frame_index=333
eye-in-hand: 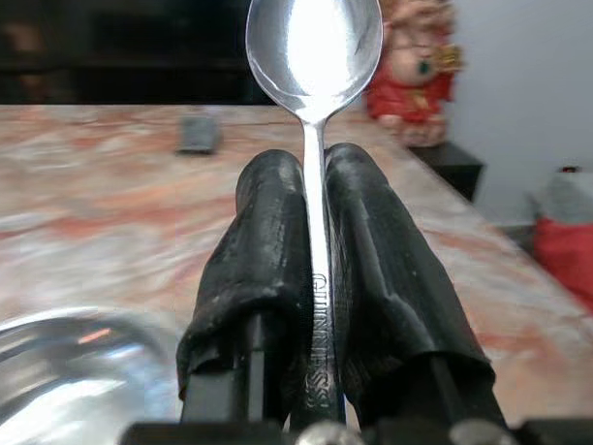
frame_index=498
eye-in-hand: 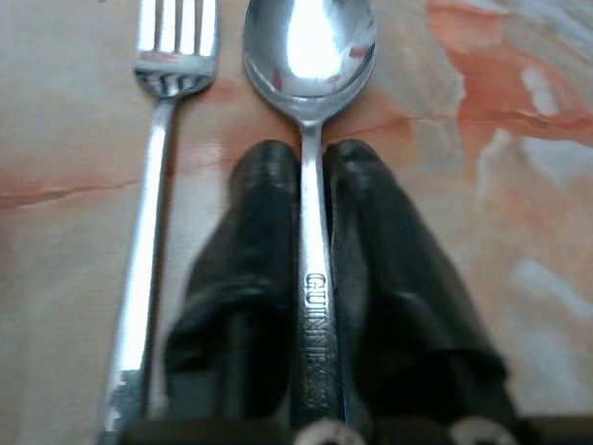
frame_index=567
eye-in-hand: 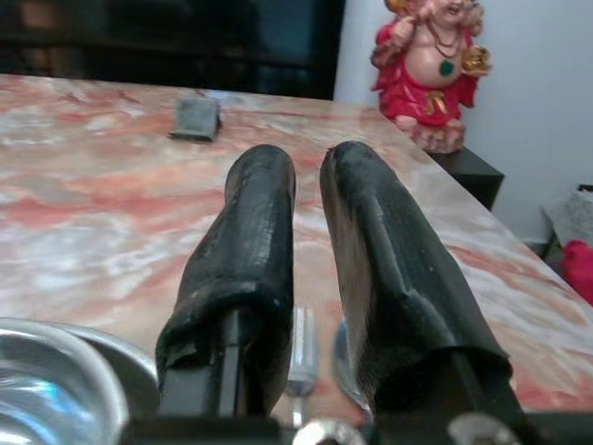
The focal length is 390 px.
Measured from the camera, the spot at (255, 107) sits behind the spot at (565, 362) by 472 millimeters.
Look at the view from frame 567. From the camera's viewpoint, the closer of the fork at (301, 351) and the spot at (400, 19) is the fork at (301, 351).
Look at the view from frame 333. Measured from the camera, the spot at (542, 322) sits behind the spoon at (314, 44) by 205 millimeters.
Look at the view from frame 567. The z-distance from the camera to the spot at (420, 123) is 1087 millimeters.
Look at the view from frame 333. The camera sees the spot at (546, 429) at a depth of 55 millimeters.
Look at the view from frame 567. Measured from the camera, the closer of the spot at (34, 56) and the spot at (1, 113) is the spot at (1, 113).
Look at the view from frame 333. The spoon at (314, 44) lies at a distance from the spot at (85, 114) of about 859 millimeters.
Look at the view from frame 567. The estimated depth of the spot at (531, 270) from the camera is 354 millimeters.
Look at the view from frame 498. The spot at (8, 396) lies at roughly 70 millimeters from the camera.
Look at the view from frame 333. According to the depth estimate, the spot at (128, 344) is 230 millimeters from the camera.
